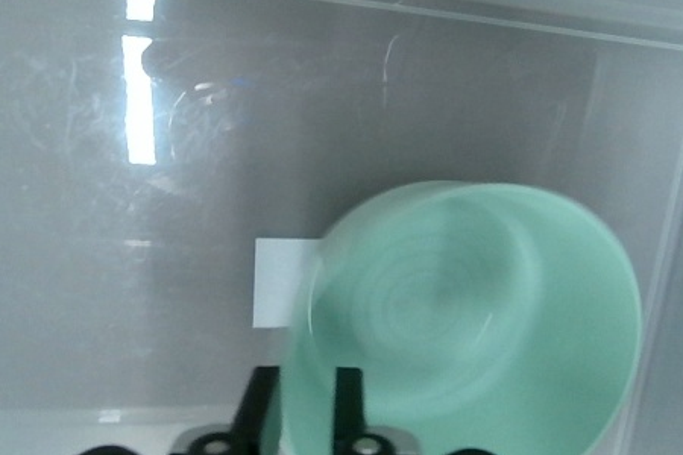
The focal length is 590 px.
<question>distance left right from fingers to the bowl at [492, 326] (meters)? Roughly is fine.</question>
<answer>0.07 meters right.</answer>
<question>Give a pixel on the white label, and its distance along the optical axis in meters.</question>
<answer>[283, 282], 0.21 meters</answer>
